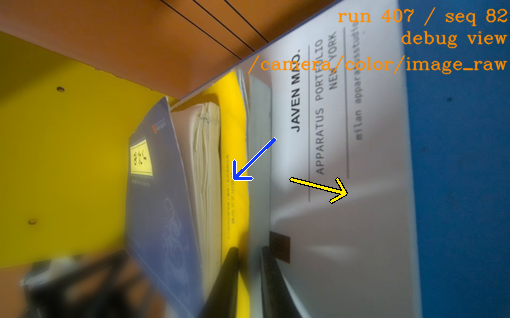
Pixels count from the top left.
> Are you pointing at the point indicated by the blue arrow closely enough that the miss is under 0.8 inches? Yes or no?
no
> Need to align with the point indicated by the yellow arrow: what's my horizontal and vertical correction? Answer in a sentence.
To face the point indicated by the yellow arrow head-on, the hand should translate 1.7 inches to the right and 1.6 inches up.
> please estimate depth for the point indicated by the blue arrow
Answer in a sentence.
The distance from the camera to the point indicated by the blue arrow comes out to 3.9 inches.
